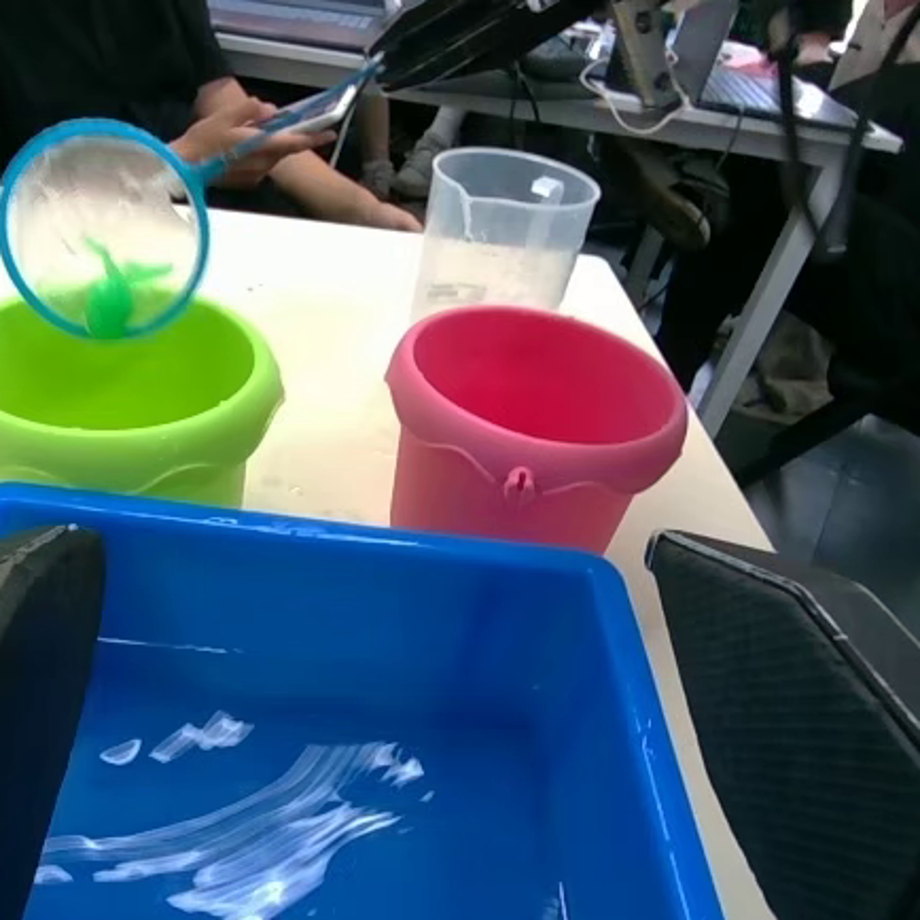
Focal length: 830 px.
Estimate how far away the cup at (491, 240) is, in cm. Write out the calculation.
Real size ≈ 8.6 cm
Endpoints: (425, 230), (578, 253)
Size in the image = √((578 - 425)² + (253 - 230)²) = 155 px
Distance = focal length × real size / size in the image = 830 × 8.6 / 155 = 46.1 cm
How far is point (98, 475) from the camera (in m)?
0.265
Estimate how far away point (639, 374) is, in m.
0.329
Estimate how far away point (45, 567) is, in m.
0.077
